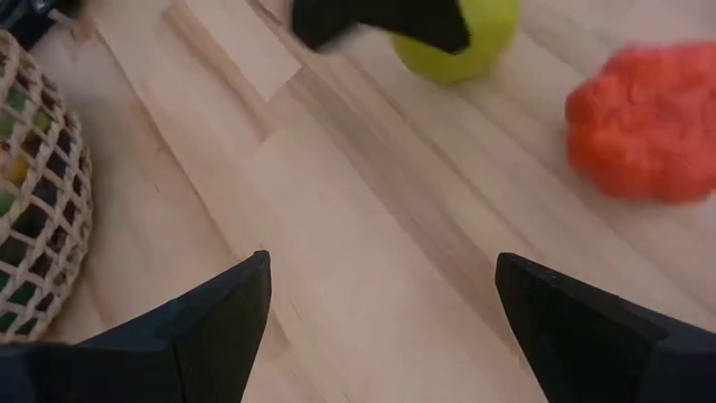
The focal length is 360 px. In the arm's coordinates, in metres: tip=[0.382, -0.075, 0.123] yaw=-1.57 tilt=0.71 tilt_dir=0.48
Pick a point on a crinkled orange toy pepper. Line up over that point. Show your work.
Crinkled orange toy pepper: at (642, 108)
Going straight down, the gripper lands at: (446, 283)
Offset right in the picture: about 0.096 m
Offset up in the picture: about 0.072 m
Picture right, in the arm's axes = (cos(yaw), sin(yaw)) = (cos(-1.57), sin(-1.57)) = (0.001, -1.000)
Picture up, in the arm's axes = (-sin(yaw), cos(yaw)) = (1.000, 0.001)
Move = offset right * picture right + offset up * picture up = 0.096 * (0.001, -1.000) + 0.072 * (1.000, 0.001) = (0.072, -0.096) m
New position = tip + move = (0.382, -0.075) + (0.072, -0.096) = (0.454, -0.171) m
Length of the move = sqrt(0.072^2 + (-0.096)^2) = 0.120 m
Lined up already (within 0.02 m)? 0.120 >= 0.02, so no
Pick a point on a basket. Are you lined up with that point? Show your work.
Basket: at (46, 166)
Going straight down, the gripper lands at: (446, 283)
Offset right in the picture: about -0.292 m
Offset up in the picture: about 0.090 m
Picture right, in the arm's axes = (cos(yaw), sin(yaw)) = (cos(-1.57), sin(-1.57)) = (0.001, -1.000)
Picture up, in the arm's axes = (-sin(yaw), cos(yaw)) = (1.000, 0.001)
Move = offset right * picture right + offset up * picture up = -0.292 * (0.001, -1.000) + 0.090 * (1.000, 0.001) = (0.090, 0.292) m
New position = tip + move = (0.382, -0.075) + (0.090, 0.292) = (0.472, 0.217) m
Length of the move = sqrt(0.090^2 + 0.292^2) = 0.306 m
Lined up (within 0.02 m)? 0.306 >= 0.02, so no
